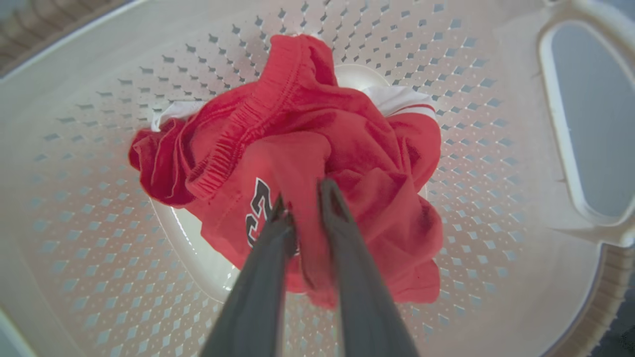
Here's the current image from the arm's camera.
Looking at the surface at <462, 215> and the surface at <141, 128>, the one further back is the surface at <462, 215>.
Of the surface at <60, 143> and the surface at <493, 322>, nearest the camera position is the surface at <60, 143>.
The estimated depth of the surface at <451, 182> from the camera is 238 mm.
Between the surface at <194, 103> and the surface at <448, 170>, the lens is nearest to the surface at <194, 103>.
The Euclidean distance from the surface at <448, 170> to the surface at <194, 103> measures 235 mm.
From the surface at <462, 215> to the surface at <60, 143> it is 300 mm.
